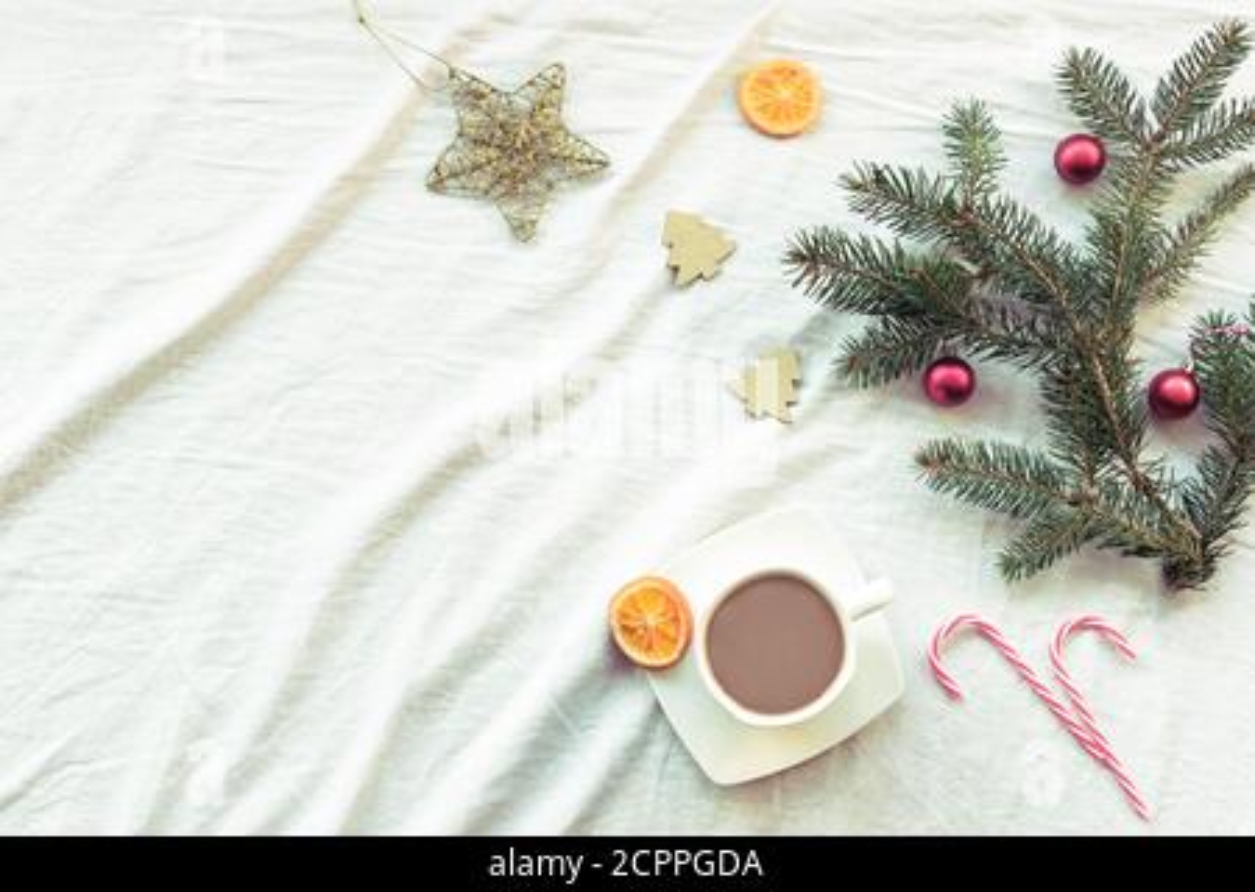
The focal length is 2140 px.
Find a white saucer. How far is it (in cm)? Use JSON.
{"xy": [718, 575], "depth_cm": 113.1}
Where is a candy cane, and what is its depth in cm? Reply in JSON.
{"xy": [1044, 692], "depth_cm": 114.1}
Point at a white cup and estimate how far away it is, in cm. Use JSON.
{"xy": [849, 659], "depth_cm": 109.2}
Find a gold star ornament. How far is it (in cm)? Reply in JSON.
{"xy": [514, 146], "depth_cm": 117.9}
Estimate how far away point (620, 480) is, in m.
1.163
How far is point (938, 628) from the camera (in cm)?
114.5
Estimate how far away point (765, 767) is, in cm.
112.3
